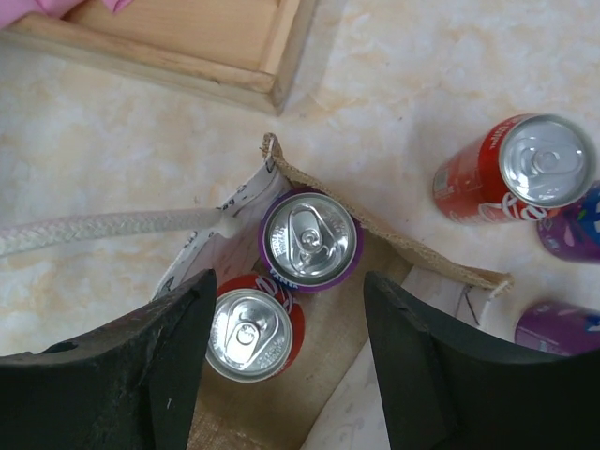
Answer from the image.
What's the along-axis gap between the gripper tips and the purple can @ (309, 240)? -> 5.0 cm along the approach axis.
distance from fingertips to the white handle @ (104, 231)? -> Something like 7.6 cm.
